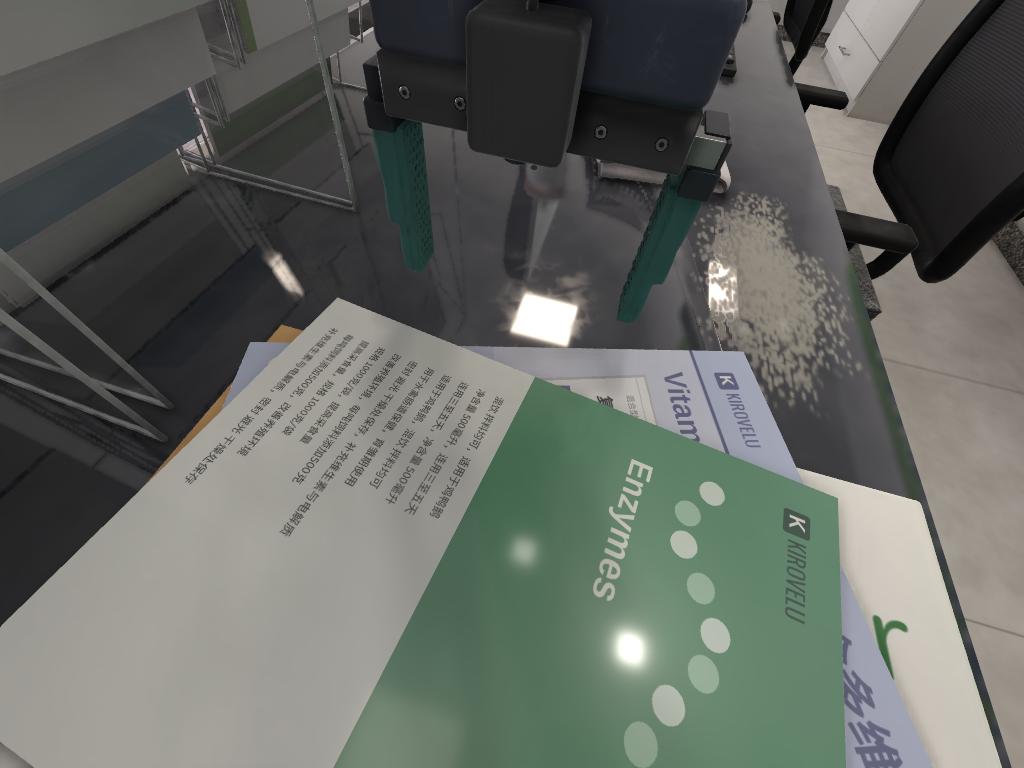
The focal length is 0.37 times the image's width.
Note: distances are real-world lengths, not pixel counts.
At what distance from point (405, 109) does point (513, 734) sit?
0.224 m

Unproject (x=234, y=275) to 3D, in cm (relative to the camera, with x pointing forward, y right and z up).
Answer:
(33.7, -22.8, 8.9)

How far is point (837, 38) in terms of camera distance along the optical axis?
292.3 cm

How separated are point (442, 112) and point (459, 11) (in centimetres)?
3.0

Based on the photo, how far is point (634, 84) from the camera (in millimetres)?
126

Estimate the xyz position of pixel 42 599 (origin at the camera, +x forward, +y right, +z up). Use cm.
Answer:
(15.2, -17.4, -8.0)

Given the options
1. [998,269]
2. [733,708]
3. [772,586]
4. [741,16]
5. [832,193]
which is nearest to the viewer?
[741,16]

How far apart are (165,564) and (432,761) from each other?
12.5cm

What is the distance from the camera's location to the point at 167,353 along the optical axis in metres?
0.289

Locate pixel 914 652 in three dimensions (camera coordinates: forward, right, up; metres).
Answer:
(0.171, 0.168, -0.112)

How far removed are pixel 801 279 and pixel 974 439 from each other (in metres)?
1.415

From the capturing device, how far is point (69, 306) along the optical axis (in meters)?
0.307

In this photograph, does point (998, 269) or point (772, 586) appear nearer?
point (772, 586)

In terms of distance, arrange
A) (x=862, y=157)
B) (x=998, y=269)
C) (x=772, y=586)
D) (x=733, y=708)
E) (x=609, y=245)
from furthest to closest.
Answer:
(x=862, y=157)
(x=998, y=269)
(x=609, y=245)
(x=772, y=586)
(x=733, y=708)

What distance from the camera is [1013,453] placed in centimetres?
121.0

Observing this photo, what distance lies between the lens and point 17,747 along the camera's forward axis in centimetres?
13.0

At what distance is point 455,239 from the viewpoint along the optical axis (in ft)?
1.264

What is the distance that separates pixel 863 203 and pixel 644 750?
2.645 meters

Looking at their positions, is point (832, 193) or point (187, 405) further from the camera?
point (832, 193)

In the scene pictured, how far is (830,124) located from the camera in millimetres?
2469

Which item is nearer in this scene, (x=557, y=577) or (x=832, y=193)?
(x=557, y=577)

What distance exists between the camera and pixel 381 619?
0.157 meters

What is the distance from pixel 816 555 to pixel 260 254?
43.4 centimetres
